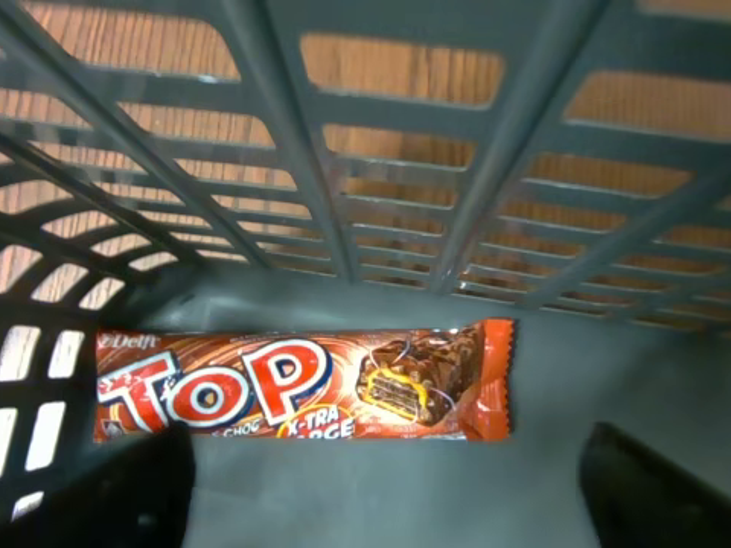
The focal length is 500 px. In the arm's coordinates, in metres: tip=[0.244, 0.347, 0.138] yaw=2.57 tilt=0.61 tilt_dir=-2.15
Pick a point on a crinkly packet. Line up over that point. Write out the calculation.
Crinkly packet: pixel (405, 382)
Where the gripper would land: (380, 397)
Gap right in the picture ≈ 0.010 m
Gap up in the picture ≈ 0.006 m
Picture right, in the arm's axes = (cos(yaw), sin(yaw)) = (cos(2.57), sin(2.57)) = (-0.841, 0.541)
Picture up, in the arm's axes = (-sin(yaw), cos(yaw)) = (-0.541, -0.841)
Move = gap right × picture right + gap up × picture up = 0.010 × (-0.841, 0.541) + 0.006 × (-0.541, -0.841) = (-0.012, 0.000) m
New position = tip + move = (0.244, 0.347) + (-0.012, 0.000) = (0.232, 0.347) m
Length of the move = √((-0.012)² + 0.000²) = 0.012 m
Lined up to begin with (within 0.02 m)? 0.012 < 0.02, so yes
